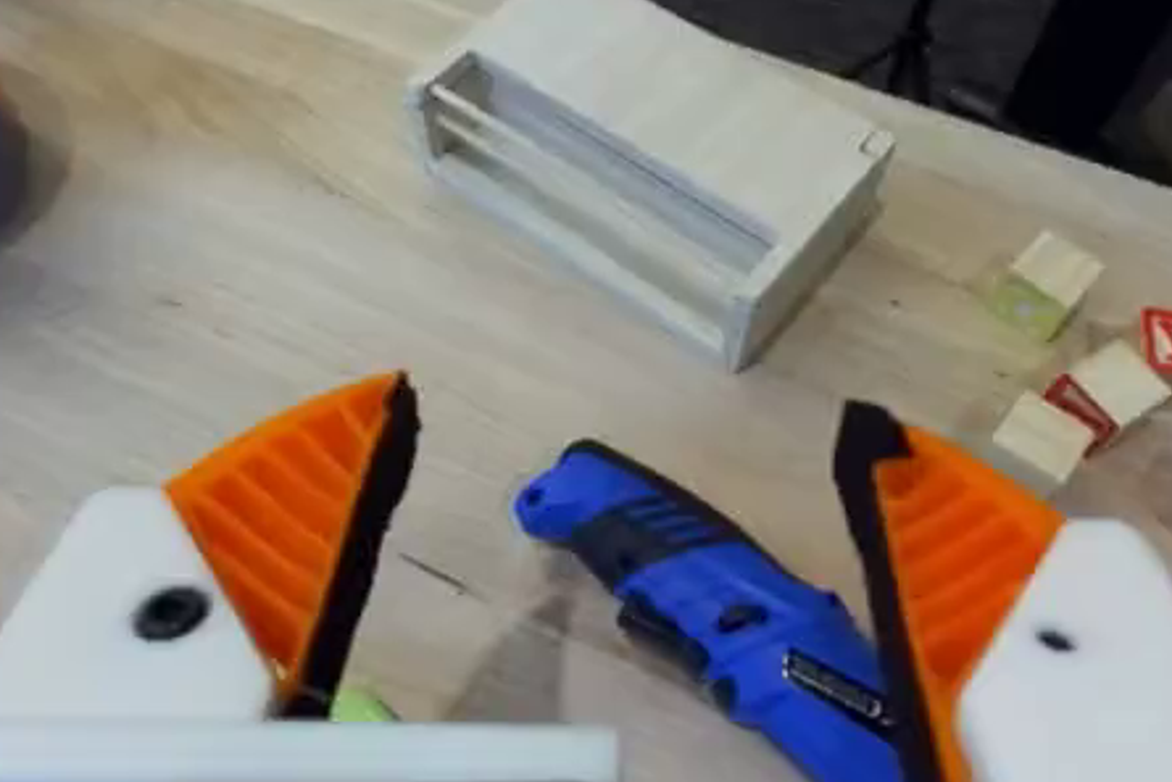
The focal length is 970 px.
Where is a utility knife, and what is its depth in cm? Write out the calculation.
Pixel: (712, 612)
Edge pixels: (703, 687), (797, 577)
Size in pixels = sqrt((797 - 703)^2 + (687 - 577)^2) = 145 px
Real size ≈ 4.8 cm
Depth = focal length * real size / size in pixels = 970 * 4.8 / 145 = 32.1 cm
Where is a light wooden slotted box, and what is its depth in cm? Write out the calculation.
Pixel: (646, 151)
Edge pixels: (569, 264), (715, 39)
Size in pixels = sqrt((715 - 569)^2 + (264 - 39)^2) = 268 px
Real size ≈ 12.1 cm
Depth = focal length * real size / size in pixels = 970 * 12.1 / 268 = 43.8 cm
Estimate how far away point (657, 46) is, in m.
0.433
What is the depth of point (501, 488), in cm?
38.2
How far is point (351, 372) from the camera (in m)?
0.407
